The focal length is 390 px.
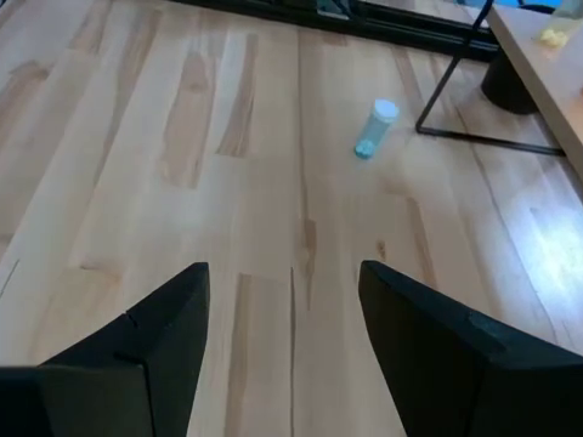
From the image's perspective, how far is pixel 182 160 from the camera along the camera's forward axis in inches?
14.61

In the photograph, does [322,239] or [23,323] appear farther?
[322,239]

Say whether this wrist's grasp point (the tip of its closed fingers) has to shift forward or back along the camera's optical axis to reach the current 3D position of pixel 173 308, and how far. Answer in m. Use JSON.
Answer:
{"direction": "back", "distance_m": 0.034}

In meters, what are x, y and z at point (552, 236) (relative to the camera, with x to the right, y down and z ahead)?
(0.267, 0.018, 0.430)

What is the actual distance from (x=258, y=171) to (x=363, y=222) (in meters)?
0.112

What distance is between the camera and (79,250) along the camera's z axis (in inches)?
11.52

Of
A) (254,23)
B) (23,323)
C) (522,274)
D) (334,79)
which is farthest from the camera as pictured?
(254,23)

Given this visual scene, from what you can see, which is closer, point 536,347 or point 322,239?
point 536,347

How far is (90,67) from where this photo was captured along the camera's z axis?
41.8cm

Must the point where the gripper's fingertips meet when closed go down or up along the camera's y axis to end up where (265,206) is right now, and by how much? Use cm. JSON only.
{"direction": "up", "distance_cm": 2.9}

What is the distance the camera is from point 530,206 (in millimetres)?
450

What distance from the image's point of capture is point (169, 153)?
1.221 feet

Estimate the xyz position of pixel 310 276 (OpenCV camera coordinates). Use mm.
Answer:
(15, 48, 331)

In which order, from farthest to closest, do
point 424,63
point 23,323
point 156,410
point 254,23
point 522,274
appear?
1. point 424,63
2. point 254,23
3. point 522,274
4. point 23,323
5. point 156,410

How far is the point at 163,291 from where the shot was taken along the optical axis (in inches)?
3.29

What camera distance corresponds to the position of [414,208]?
1.338 feet

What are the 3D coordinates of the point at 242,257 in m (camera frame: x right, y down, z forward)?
(-0.041, 0.033, 0.325)

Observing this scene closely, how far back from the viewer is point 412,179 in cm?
43.2

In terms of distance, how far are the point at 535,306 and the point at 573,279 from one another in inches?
2.53

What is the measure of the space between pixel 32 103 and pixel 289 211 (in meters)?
0.277

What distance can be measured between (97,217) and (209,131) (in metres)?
0.147

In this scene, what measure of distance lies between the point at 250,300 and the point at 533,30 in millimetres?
337

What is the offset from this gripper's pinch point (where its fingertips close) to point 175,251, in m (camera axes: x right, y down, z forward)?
(-0.095, 0.009, 0.204)

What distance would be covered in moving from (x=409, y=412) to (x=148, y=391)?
54 mm

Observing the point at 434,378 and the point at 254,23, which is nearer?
the point at 434,378

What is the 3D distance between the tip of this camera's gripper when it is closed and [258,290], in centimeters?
20.7

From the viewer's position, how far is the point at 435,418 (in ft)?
0.246
